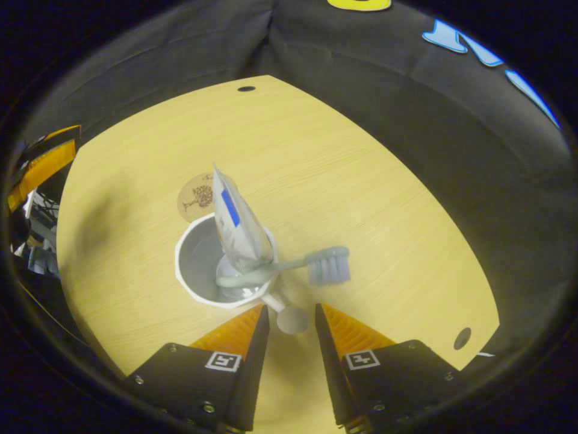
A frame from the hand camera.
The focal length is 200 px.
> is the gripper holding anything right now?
no, the jaws look open and empty
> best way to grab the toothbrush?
by the handle, not the bristles
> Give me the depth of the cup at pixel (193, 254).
Looks like 0.156 m.
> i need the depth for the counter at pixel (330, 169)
0.303 m from the camera.
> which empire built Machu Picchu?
the Inca Empire
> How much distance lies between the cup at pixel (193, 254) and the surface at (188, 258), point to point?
~0.010 m
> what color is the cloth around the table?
black or very dark grey
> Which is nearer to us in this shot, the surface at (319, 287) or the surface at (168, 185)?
Should be the surface at (319, 287).
